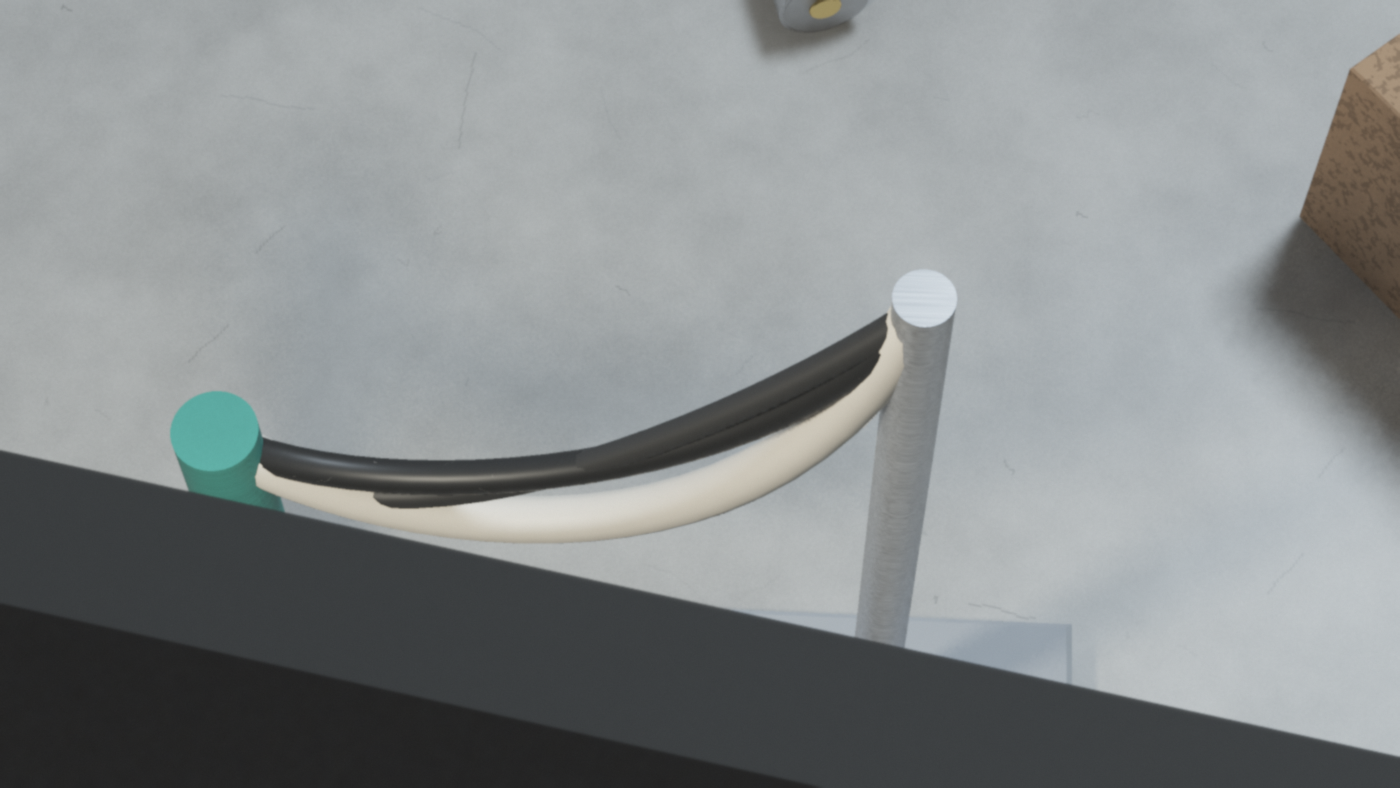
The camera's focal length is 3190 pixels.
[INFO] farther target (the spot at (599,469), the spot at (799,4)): The spot at (799,4)
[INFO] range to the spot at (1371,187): 1.039 m
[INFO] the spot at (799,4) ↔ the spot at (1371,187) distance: 0.207 m
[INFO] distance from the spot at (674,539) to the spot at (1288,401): 0.210 m
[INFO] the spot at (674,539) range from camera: 1.042 m
